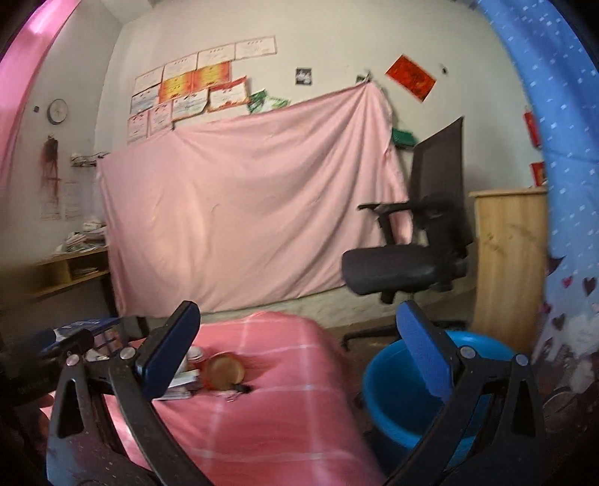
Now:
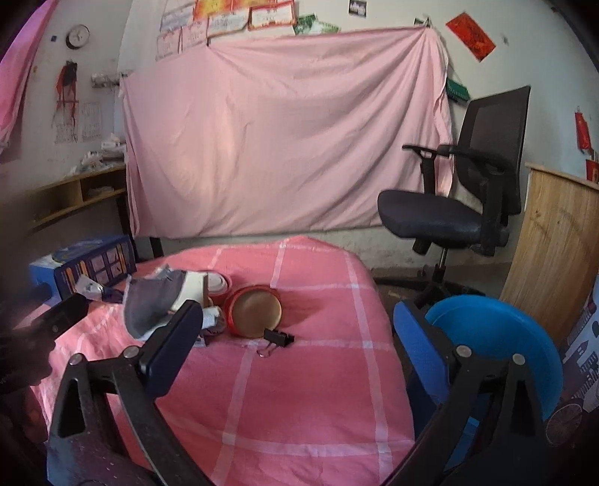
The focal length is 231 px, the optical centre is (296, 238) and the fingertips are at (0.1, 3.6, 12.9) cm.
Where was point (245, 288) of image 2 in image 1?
[216, 356]
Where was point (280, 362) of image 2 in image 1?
[243, 403]
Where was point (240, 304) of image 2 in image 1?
[211, 365]
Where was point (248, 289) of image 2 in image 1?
[218, 356]
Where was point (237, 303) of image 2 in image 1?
[208, 366]
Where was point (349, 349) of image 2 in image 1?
[293, 391]
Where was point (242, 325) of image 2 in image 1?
[214, 381]
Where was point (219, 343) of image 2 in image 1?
[199, 394]
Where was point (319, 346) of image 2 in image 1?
[272, 391]
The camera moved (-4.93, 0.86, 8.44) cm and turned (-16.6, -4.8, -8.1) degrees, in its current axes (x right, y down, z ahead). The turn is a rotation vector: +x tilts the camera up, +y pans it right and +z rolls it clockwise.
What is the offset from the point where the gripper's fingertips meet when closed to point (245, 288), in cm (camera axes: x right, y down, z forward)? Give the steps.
In image 1: (216, 356)
Lens distortion: too large to triangulate
Depth by eye ≈ 19.9 cm
Right of the camera ≈ -4.6 cm
Down from the camera ≈ 4.5 cm
Offset = (right, down, depth) - fingertips = (-4.6, 4.5, 19.9) - (0.1, 3.6, 12.9) = (-4.7, 0.9, 7.0) cm
Between the fingers? no
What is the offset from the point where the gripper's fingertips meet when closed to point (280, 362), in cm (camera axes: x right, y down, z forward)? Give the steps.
In image 1: (243, 403)
Lens distortion: too large to triangulate
Depth by eye ≈ 17.3 cm
Right of the camera ≈ -1.3 cm
Down from the camera ≈ 10.4 cm
Offset = (right, down, depth) - fingertips = (-1.3, 10.4, 17.3) - (0.1, 3.6, 12.9) = (-1.4, 6.8, 4.4) cm
Between the fingers? no
